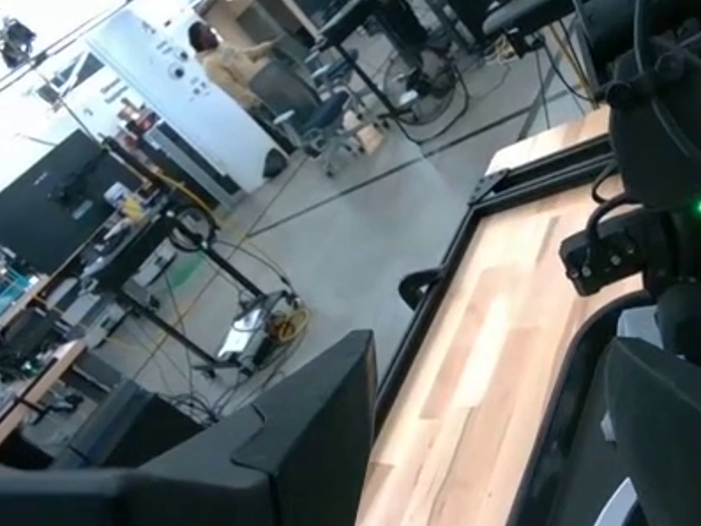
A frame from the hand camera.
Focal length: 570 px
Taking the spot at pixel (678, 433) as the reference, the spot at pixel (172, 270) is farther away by 519.9 centimeters.
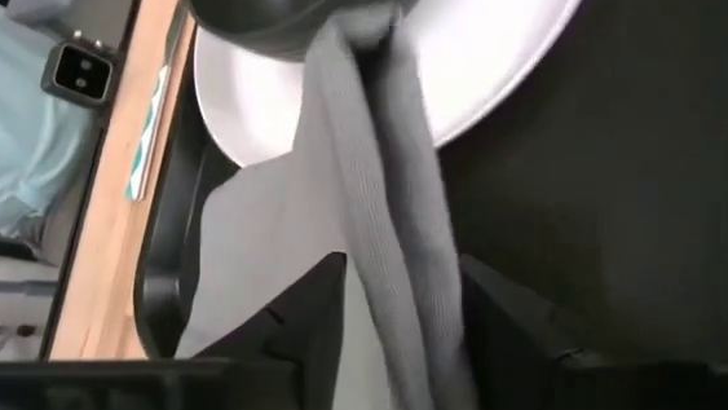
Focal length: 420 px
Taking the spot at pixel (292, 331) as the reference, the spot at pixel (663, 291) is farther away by 8.3 centimeters.
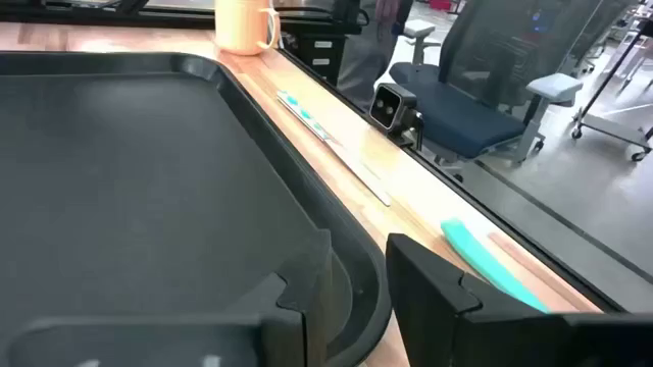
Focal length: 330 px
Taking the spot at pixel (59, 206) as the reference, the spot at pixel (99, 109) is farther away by 11.6 centimeters.
